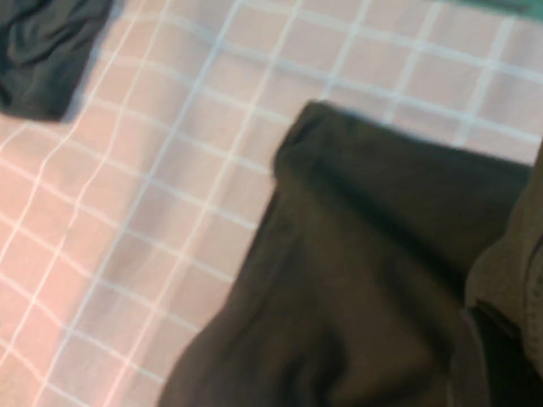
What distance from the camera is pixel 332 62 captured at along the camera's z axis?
35.2 cm

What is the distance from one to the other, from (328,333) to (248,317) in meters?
0.054

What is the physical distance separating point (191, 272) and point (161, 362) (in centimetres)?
6.1

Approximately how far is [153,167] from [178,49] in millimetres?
95

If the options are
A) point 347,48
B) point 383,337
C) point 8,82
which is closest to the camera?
point 383,337

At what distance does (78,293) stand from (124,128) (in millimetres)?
126

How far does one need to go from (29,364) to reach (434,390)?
28.2 cm

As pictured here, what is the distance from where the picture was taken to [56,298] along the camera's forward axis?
1.273 ft

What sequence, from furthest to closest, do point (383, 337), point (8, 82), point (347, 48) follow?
point (8, 82), point (347, 48), point (383, 337)

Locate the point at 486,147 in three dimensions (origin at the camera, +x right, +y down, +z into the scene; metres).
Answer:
(0.128, -0.034, 0.298)

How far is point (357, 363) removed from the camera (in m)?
0.293

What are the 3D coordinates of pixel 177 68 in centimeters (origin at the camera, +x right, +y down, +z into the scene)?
(-7.1, -10.2, 40.1)

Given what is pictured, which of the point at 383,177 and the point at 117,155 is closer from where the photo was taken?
the point at 383,177

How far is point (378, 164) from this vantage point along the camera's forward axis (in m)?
0.318

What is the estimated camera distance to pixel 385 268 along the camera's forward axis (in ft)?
0.979

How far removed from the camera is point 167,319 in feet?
1.150

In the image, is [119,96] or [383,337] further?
[119,96]

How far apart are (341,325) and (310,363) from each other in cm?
2.9

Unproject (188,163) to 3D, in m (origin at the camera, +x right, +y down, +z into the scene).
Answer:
(-0.059, -0.029, 0.376)

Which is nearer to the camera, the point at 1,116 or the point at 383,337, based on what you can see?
the point at 383,337

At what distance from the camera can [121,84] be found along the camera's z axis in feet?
1.370

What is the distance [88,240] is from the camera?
0.390 m

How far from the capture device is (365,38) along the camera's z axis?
34.8cm
